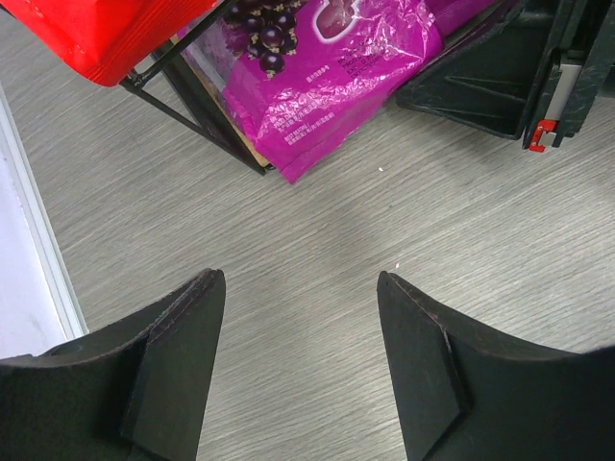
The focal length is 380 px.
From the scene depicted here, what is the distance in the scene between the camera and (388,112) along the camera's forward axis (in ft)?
0.937

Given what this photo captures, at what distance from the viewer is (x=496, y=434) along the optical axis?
6.3cm

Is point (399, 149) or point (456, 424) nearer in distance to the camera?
point (456, 424)

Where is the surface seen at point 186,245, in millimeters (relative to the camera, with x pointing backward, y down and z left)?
(-318, 11, 103)

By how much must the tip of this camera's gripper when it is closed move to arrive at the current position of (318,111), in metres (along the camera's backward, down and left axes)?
(-0.075, -0.090, -0.009)

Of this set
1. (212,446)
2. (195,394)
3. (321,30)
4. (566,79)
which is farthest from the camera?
(212,446)

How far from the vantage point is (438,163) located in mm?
274

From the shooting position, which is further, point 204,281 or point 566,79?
point 566,79

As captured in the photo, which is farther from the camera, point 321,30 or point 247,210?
point 247,210

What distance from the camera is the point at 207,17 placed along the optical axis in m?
0.147

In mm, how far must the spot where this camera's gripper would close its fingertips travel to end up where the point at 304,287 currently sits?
144

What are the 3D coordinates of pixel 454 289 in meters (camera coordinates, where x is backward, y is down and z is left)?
(-0.266, 0.040, -0.103)

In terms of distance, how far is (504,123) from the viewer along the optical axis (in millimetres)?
221

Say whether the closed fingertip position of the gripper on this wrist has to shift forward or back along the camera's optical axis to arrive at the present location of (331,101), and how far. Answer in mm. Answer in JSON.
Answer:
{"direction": "forward", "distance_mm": 73}

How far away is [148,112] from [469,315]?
0.314 m

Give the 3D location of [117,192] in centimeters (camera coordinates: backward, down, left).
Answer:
(-33.8, -3.6, 17.2)

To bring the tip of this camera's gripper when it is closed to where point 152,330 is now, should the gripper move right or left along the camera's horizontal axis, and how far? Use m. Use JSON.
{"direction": "left", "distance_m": 0.032}

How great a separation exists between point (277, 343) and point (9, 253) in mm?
280

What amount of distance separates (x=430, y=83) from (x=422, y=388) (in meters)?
0.193

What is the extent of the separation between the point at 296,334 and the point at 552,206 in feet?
0.667

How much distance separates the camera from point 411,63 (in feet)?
0.719

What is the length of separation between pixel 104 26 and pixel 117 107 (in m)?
0.271

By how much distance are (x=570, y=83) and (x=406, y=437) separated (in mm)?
173

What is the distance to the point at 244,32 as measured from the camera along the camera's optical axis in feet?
0.737

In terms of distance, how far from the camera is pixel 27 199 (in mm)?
363

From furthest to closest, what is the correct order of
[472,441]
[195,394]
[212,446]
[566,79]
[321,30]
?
[212,446]
[321,30]
[566,79]
[195,394]
[472,441]

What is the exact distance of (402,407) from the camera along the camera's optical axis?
0.114 metres
